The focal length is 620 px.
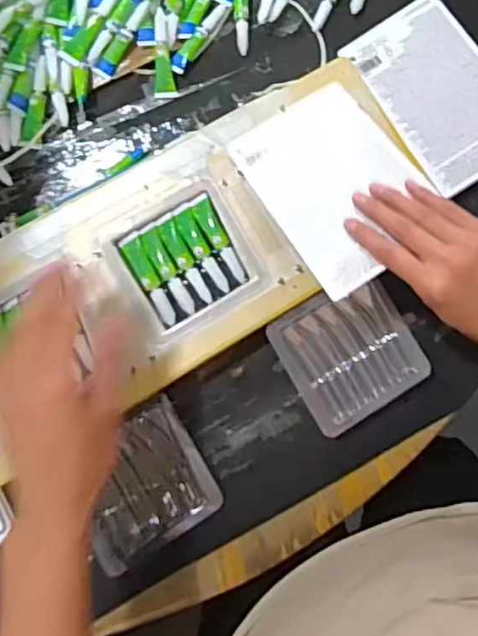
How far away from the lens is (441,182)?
51.8cm

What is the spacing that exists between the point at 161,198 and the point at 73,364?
16.6 centimetres

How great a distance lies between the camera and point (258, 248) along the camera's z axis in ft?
1.693

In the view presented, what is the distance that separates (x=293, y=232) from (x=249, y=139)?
0.101 metres

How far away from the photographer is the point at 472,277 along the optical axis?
40.4 centimetres

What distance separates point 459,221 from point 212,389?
25.3 centimetres

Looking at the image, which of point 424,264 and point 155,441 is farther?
point 155,441

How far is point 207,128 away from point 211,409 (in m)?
0.238

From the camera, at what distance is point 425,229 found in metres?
0.426

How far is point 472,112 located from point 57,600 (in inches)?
18.64

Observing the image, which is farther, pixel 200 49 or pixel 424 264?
pixel 200 49

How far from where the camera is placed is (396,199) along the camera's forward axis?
0.442m

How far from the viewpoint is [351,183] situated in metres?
0.468

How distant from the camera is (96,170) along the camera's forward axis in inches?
22.05

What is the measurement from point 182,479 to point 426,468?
12.92 inches

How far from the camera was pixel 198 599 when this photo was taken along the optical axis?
56.3cm

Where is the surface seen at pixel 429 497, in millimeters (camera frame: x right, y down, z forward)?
(220, 190, 739)

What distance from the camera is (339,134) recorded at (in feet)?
1.605

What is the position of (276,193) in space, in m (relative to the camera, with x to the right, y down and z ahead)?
(0.031, -0.103, 0.483)

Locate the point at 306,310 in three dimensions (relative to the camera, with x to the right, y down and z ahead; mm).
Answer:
(60, -12, 530)
